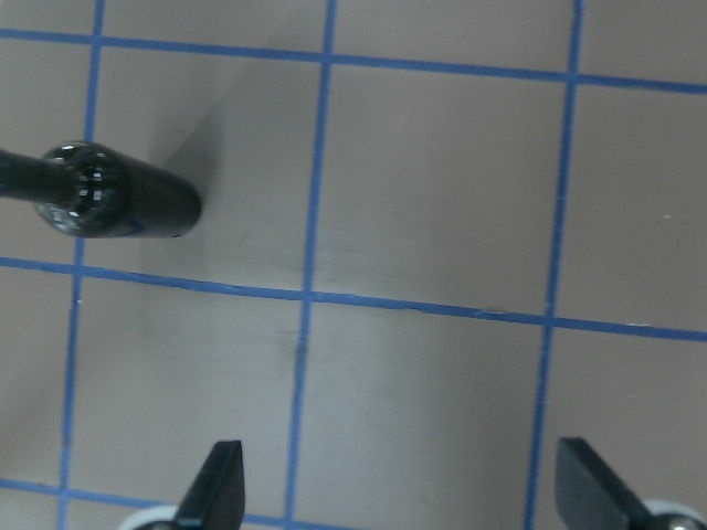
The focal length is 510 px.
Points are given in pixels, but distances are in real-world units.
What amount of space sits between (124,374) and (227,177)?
0.232 metres

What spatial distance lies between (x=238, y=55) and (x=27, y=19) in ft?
0.748

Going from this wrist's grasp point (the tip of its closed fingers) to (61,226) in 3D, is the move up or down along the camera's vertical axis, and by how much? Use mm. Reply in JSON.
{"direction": "up", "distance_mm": 85}

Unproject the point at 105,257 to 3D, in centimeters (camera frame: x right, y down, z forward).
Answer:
(-26.2, -0.6, 52.9)

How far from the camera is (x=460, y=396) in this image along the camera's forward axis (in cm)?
51.0

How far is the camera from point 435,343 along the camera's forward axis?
1.673ft

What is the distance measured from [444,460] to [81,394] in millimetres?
382

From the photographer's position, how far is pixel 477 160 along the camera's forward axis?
19.80 inches

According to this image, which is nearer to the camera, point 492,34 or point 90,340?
point 492,34

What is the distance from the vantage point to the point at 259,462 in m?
0.524

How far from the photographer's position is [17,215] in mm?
533

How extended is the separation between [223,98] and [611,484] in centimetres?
49.5

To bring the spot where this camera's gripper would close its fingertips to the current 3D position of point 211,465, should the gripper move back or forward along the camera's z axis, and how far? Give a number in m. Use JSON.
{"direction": "back", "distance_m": 0.031}

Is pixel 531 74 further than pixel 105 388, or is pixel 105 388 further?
pixel 105 388

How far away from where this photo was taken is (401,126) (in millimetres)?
507

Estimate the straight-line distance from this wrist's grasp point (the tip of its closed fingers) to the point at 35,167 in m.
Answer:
0.280

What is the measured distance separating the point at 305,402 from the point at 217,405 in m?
0.092

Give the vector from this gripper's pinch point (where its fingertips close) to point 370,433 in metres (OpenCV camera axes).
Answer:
(0.001, 0.113, 0.356)

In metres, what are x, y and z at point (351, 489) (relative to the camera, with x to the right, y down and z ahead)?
(-0.007, 0.229, 0.519)

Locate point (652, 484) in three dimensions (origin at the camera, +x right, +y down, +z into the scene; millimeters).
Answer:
(289, 217, 500)

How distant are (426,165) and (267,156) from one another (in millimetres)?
160

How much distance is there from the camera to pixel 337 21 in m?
0.508

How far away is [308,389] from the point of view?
51.9 cm

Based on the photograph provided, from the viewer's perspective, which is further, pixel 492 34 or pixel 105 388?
pixel 105 388

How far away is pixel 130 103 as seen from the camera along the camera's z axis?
0.523m
